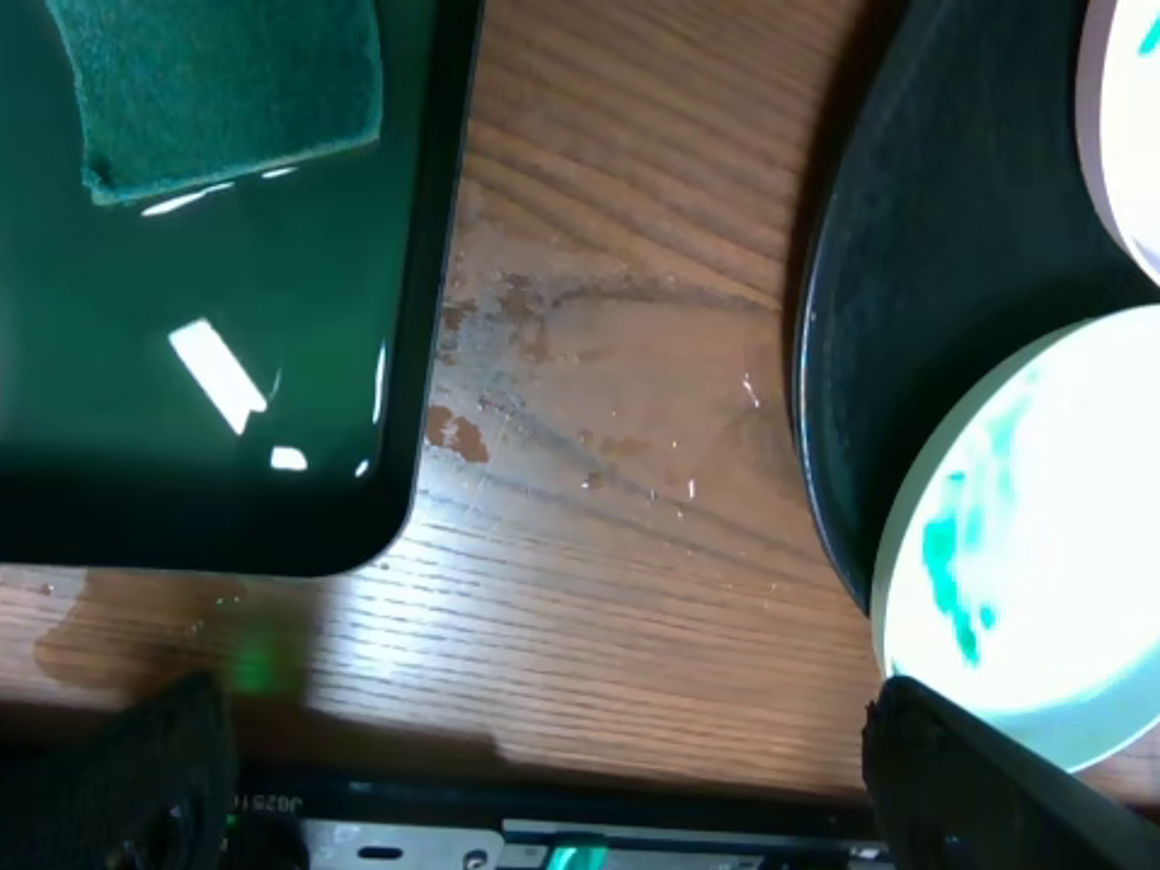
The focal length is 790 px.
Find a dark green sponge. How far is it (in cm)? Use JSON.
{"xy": [219, 86], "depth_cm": 16.4}
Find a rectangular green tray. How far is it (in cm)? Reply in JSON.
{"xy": [61, 313], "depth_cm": 20.1}
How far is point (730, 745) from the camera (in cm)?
32.6
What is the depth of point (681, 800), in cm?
32.8
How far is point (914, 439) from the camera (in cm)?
26.8
